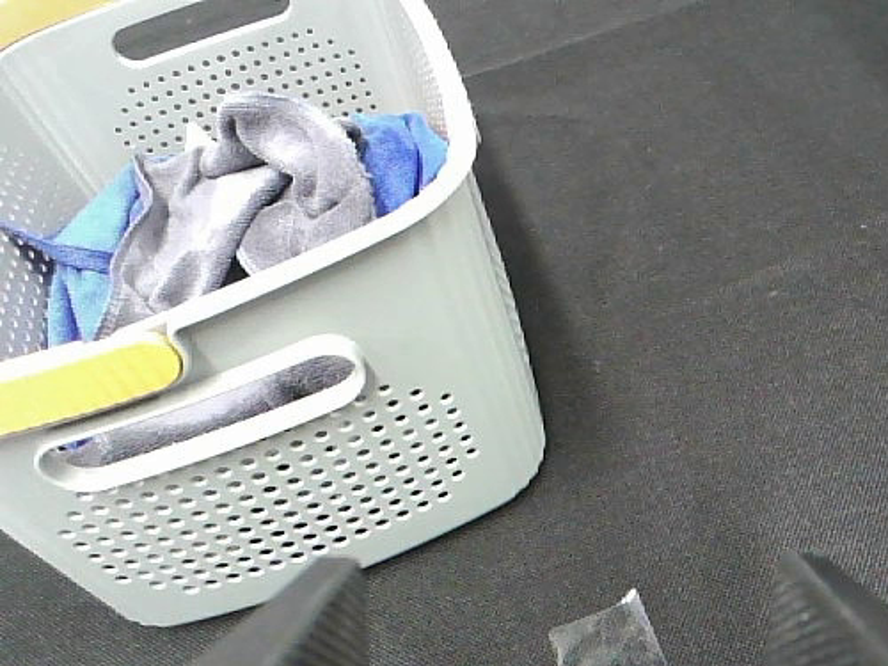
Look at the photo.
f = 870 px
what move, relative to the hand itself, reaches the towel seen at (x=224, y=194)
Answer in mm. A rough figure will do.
179 left, then 1 up, then 385 forward
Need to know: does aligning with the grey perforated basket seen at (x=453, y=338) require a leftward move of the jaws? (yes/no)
Yes.
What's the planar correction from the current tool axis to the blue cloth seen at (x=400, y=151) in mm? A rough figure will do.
91 left, then 19 up
